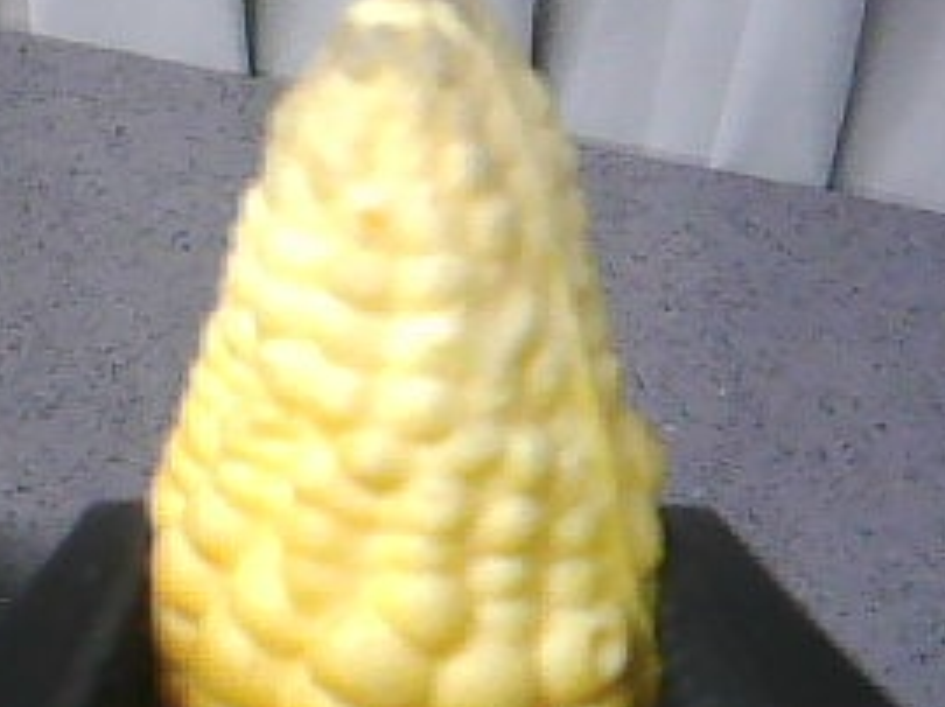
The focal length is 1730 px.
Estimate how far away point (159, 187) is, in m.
0.697
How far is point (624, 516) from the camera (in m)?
0.105
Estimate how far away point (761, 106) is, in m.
0.677
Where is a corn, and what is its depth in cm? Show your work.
Position in the image: (404, 491)
Edges: (158, 535), (655, 541)
Apparent size = √((655 − 158)² + (541 − 535)²) = 497 px
Physical size ≈ 3.1 cm
Distance = focal length × physical size ÷ apparent size = 1730 × 3.1 ÷ 497 = 10.8 cm
